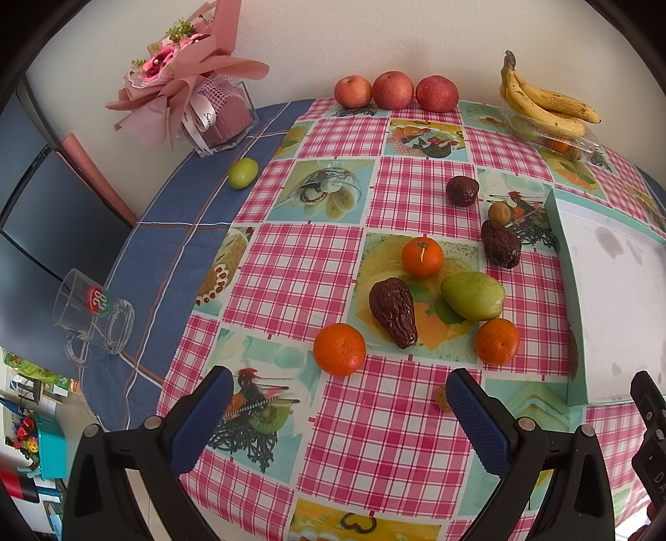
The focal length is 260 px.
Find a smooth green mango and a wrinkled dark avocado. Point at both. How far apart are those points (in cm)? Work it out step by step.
Smooth green mango: pixel (473, 296), depth: about 16.8 cm
Wrinkled dark avocado: pixel (393, 312), depth: about 18.3 cm
Difference across the image: about 5.9 cm
Depth difference = 18.3 - 16.8 = 1.5 cm
Straight-line distance = sqrt(difference across the image^2 + depth difference^2) = sqrt(5.9^2 + 1.5^2) = 6.1 cm
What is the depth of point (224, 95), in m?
0.286
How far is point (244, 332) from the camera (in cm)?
22.9
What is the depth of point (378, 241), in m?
0.242
